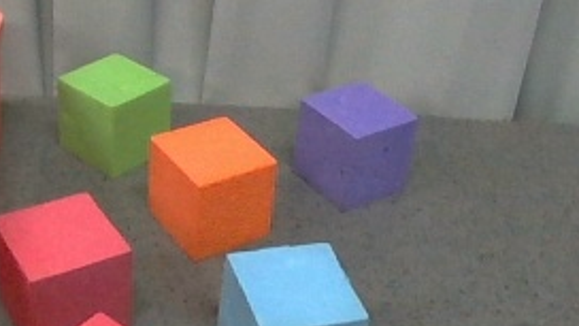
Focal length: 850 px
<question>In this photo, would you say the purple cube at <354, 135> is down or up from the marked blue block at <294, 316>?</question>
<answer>up</answer>
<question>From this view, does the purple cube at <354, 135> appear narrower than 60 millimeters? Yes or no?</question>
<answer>no</answer>
